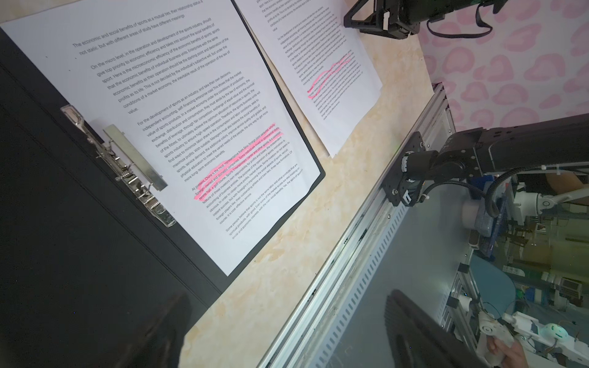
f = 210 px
> Give me the direct distance from the surface at (279,141) to the metal spine clip seen at (134,160).
7.0 inches
> does the surface at (519,15) sit further than 8 inches away from the lens
yes
> Under 5 inches from the camera, the metal spine clip seen at (134,160)?
no
> The surface at (527,47) farther than the surface at (259,352) by?
7.2 inches
